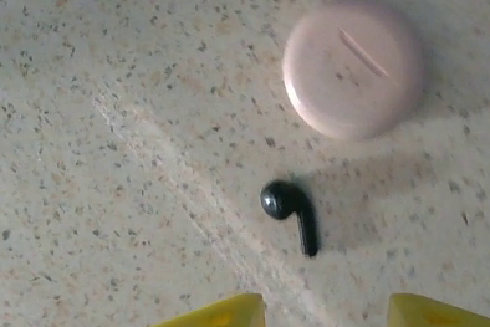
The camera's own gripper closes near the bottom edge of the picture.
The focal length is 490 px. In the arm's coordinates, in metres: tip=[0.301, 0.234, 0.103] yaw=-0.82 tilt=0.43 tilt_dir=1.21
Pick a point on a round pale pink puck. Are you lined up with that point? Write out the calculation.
Round pale pink puck: pixel (353, 66)
Spot straight below the gripper: (372, 207)
Error right in the picture ≈ -0.004 m
Error up in the picture ≈ 0.052 m
Picture right, in the arm's axes = (cos(yaw), sin(yaw)) = (cos(-0.82), sin(-0.82)) = (0.682, -0.731)
Picture up, in the arm's axes = (-sin(yaw), cos(yaw)) = (0.731, 0.682)
Move = error right × picture right + error up × picture up = -0.004 × (0.682, -0.731) + 0.052 × (0.731, 0.682) = (0.035, 0.038) m
New position = tip + move = (0.301, 0.234) + (0.035, 0.038) = (0.336, 0.272) m
Distance to move = √(0.035² + 0.038²) = 0.052 m
Lined up (within 0.02 m)? 0.052 ≥ 0.02, so no
